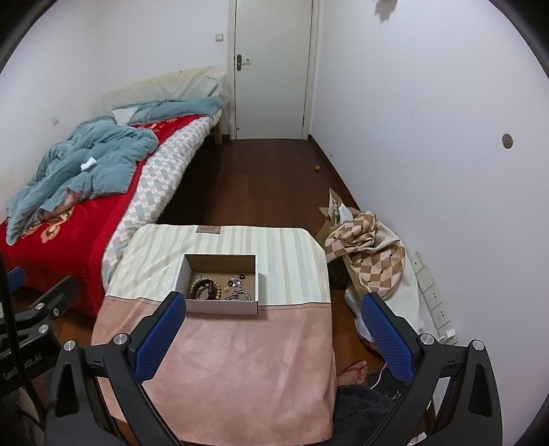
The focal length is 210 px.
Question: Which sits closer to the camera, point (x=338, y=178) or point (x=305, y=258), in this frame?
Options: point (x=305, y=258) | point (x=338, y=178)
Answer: point (x=305, y=258)

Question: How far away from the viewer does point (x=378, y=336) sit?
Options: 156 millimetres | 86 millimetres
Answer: 86 millimetres

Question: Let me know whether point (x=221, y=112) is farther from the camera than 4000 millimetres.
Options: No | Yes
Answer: No

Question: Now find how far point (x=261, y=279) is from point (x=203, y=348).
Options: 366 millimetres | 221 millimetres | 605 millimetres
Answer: 221 millimetres

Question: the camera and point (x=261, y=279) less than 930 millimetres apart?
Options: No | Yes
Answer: Yes

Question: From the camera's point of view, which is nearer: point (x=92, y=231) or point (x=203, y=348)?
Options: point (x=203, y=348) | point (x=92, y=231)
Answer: point (x=203, y=348)

